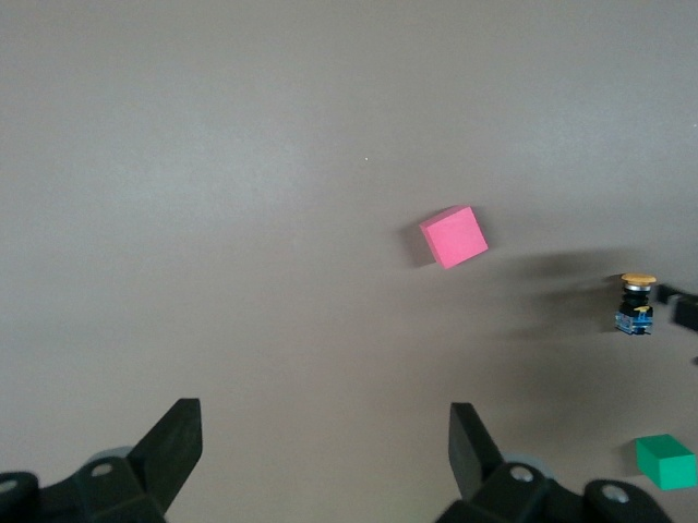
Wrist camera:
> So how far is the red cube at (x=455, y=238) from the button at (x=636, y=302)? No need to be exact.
About 270 millimetres.
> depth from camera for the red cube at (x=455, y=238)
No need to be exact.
About 523 millimetres.
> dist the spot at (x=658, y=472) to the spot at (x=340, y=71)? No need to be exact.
About 702 millimetres.
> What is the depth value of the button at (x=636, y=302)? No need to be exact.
About 562 millimetres.
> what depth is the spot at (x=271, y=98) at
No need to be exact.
About 556 millimetres.
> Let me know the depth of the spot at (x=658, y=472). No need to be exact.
About 587 millimetres.
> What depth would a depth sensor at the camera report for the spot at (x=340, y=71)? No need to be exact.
About 548 millimetres.
